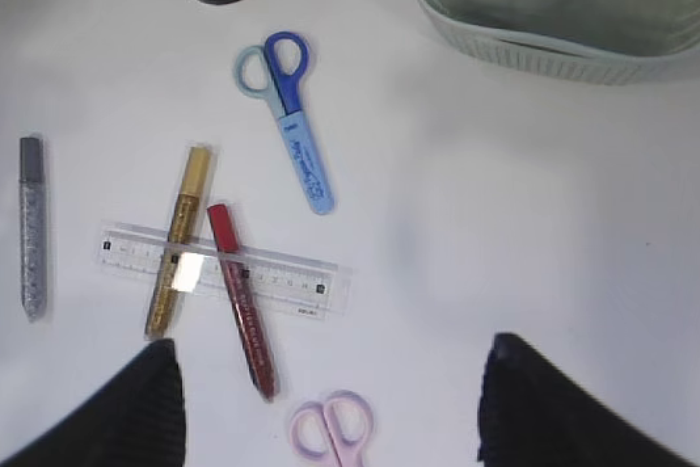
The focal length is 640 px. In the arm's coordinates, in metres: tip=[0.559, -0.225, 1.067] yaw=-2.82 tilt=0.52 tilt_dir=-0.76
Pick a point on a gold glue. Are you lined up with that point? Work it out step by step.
Gold glue: at (177, 238)
Going straight down, the gripper lands at: (437, 270)
Error right in the image ~ -0.169 m
Error up in the image ~ 0.021 m
Image right, in the arm's axes = (cos(yaw), sin(yaw)) = (cos(-2.82), sin(-2.82)) = (-0.949, -0.316)
Image up, in the arm's axes = (-sin(yaw), cos(yaw)) = (0.316, -0.949)
Move = error right * image right + error up * image up = -0.169 * (-0.949, -0.316) + 0.021 * (0.316, -0.949) = (0.167, 0.033) m
Goal = tip + move = (0.559, -0.225) + (0.167, 0.033) = (0.726, -0.192) m
Length of the move = sqrt(0.167**2 + 0.033**2) = 0.170 m
Lined up (within 0.02 m)? 0.170 >= 0.02, so no
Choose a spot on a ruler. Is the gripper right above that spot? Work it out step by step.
Ruler: at (220, 268)
Going straight down, the gripper lands at: (437, 270)
Error right in the image ~ -0.139 m
Error up in the image ~ 0.001 m
Image right, in the arm's axes = (cos(yaw), sin(yaw)) = (cos(-2.82), sin(-2.82)) = (-0.949, -0.316)
Image up, in the arm's axes = (-sin(yaw), cos(yaw)) = (0.316, -0.949)
Move = error right * image right + error up * image up = -0.139 * (-0.949, -0.316) + 0.001 * (0.316, -0.949) = (0.132, 0.043) m
Goal = tip + move = (0.559, -0.225) + (0.132, 0.043) = (0.691, -0.182) m
Length of the move = sqrt(0.132**2 + 0.043**2) = 0.139 m
Lined up (within 0.02 m)? 0.139 >= 0.02, so no
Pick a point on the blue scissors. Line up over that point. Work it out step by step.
Blue scissors: at (294, 120)
Going straight down, the gripper lands at: (437, 270)
Error right in the image ~ -0.090 m
Error up in the image ~ 0.096 m
Image right, in the arm's axes = (cos(yaw), sin(yaw)) = (cos(-2.82), sin(-2.82)) = (-0.949, -0.316)
Image up, in the arm's axes = (-sin(yaw), cos(yaw)) = (0.316, -0.949)
Move = error right * image right + error up * image up = -0.090 * (-0.949, -0.316) + 0.096 * (0.316, -0.949) = (0.116, -0.063) m
Goal = tip + move = (0.559, -0.225) + (0.116, -0.063) = (0.675, -0.288) m
Length of the move = sqrt(0.116**2 + (-0.063)**2) = 0.132 m
Already lined up (within 0.02 m)? 0.132 >= 0.02, so no
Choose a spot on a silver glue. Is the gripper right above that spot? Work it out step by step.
Silver glue: at (29, 224)
Going straight down, the gripper lands at: (437, 270)
Error right in the image ~ -0.284 m
Error up in the image ~ 0.031 m
Image right, in the arm's axes = (cos(yaw), sin(yaw)) = (cos(-2.82), sin(-2.82)) = (-0.949, -0.316)
Image up, in the arm's axes = (-sin(yaw), cos(yaw)) = (0.316, -0.949)
Move = error right * image right + error up * image up = -0.284 * (-0.949, -0.316) + 0.031 * (0.316, -0.949) = (0.279, 0.060) m
Goal = tip + move = (0.559, -0.225) + (0.279, 0.060) = (0.838, -0.165) m
Length of the move = sqrt(0.279**2 + 0.060**2) = 0.285 m
Lined up (within 0.02 m)? 0.285 >= 0.02, so no
